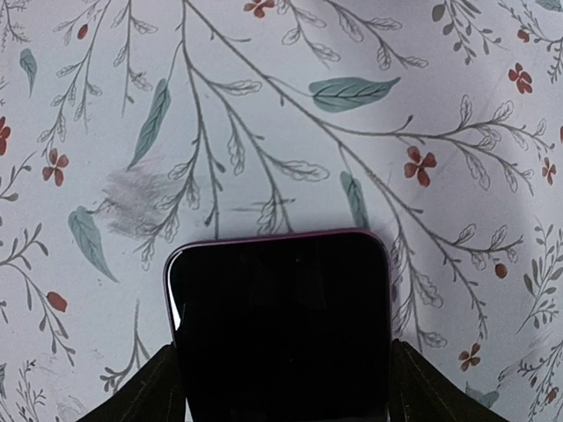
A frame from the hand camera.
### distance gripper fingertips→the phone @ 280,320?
That's about 1.8 cm.

